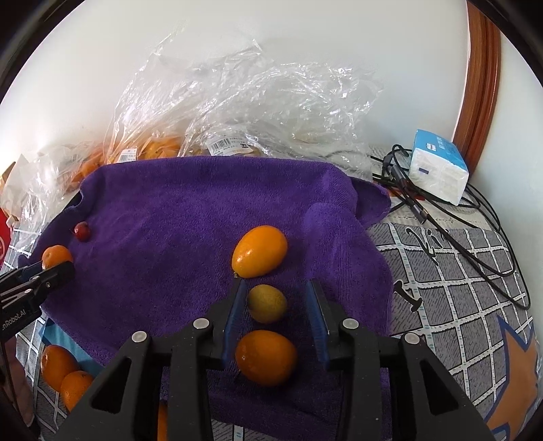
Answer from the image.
Question: How far back from the lens is the spot at (389,280)? Give it in m.
Answer: roughly 0.134 m

Question: Distance of the spot at (204,280) from camera < 0.3 m?
Answer: yes

Question: What's the straight distance from the spot at (360,126) over to the spot at (204,280)? Give it in m.
Answer: roughly 0.274 m

Question: Not the pixel distance, the real one: how far is the spot at (180,266) from the spot at (401,78)? Give it in m.
Answer: roughly 0.431 m

